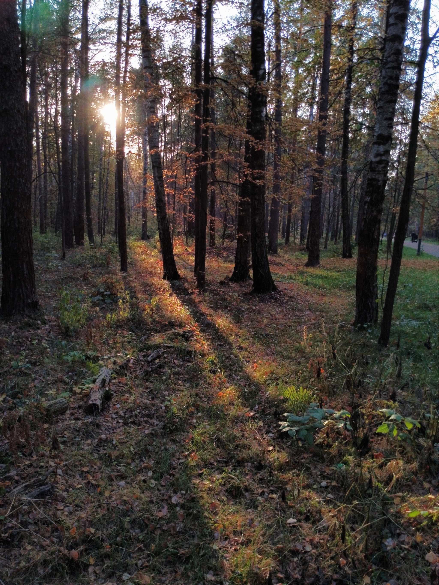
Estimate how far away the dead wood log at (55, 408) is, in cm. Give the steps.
Endpoints: (44, 411), (68, 403)
Physical span ≈ 30.4 cm
Apparent span = √((68 − 44)² + (411 − 403)²) = 25 px
Focal length ≈ 350 px
Depth = focal length × physical span ÷ apparent span = 350 × 30.4 ÷ 25 = 425.6 cm
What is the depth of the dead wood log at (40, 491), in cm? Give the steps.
Endpoints: (25, 497), (54, 485)
Physical span ≈ 28.4 cm
Apparent span = √((54 − 25)² + (497 − 485)²) = 31 px
Depth = focal length × physical span ÷ apparent span = 350 × 28.4 ÷ 31 = 320.6 cm
